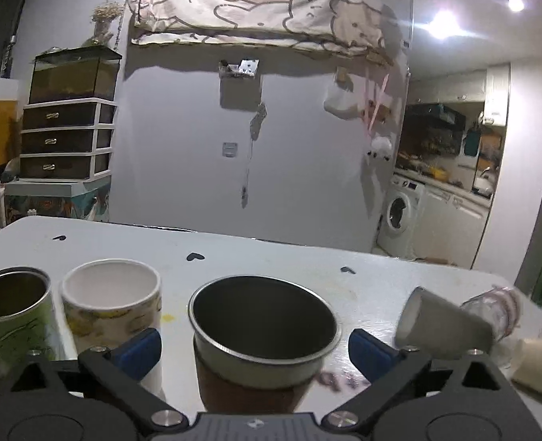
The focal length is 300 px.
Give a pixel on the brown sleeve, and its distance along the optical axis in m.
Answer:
(252, 393), 0.121 m

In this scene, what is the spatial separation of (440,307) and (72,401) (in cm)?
30.2

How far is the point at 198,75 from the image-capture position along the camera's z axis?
0.952 m

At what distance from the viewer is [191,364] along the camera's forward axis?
8.71 inches

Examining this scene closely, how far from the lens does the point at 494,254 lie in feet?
4.848

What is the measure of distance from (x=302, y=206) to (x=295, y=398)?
1.012 metres

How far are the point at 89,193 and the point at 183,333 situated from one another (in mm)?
810

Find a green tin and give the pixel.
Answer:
[12, 314]

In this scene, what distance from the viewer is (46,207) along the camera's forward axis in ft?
2.456

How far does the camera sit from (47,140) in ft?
2.466

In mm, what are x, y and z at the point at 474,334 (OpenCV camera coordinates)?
(218, 109, 242)

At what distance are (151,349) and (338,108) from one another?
3.523 ft

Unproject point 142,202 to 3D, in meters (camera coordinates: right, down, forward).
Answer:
(-0.488, -0.081, 1.064)

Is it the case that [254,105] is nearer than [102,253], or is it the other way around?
[102,253]

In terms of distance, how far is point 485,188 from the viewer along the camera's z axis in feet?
5.518

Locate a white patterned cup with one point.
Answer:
(111, 303)

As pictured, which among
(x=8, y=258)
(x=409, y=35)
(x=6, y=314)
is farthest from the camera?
(x=409, y=35)

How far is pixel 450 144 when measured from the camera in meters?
2.609

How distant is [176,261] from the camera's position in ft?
1.320

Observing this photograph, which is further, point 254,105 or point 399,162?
point 399,162
